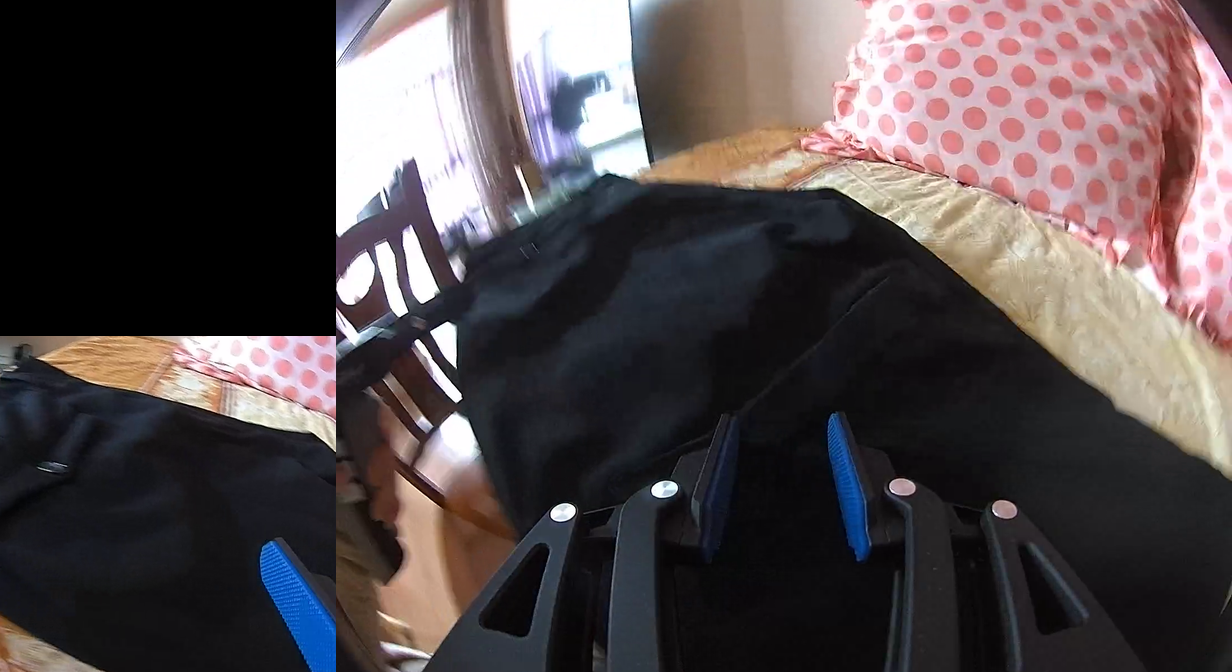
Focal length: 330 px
<question>the depth at the bed seen at (288, 418)? Answer in a sentence.</question>
<answer>Along the camera's viewing axis, the bed seen at (288, 418) is 43.1 cm out.</answer>
<question>Along the viewing direction, how far away is the point at (100, 373)? Answer in a sentence.</question>
<answer>From the lens, the point at (100, 373) is about 38.1 cm away.</answer>
<question>The buttoned back pocket seen at (50, 467) and the point at (288, 479): which is further from the camera? Answer in a sentence.</question>
<answer>Ranking the buttoned back pocket seen at (50, 467) and the point at (288, 479) by depth, the farther comes out as the point at (288, 479).</answer>
<question>Say whether the point at (312, 345) is located less than 80 cm from the camera that shot this.</question>
<answer>Yes</answer>
<question>The point at (16, 563) — depth? Answer in a sentence.</question>
<answer>The picture puts the point at (16, 563) at a depth of 13.2 cm.</answer>
<question>Depth of the point at (302, 603) from the viewer? Answer in a sentence.</question>
<answer>The point at (302, 603) is at a depth of 8.9 cm.</answer>
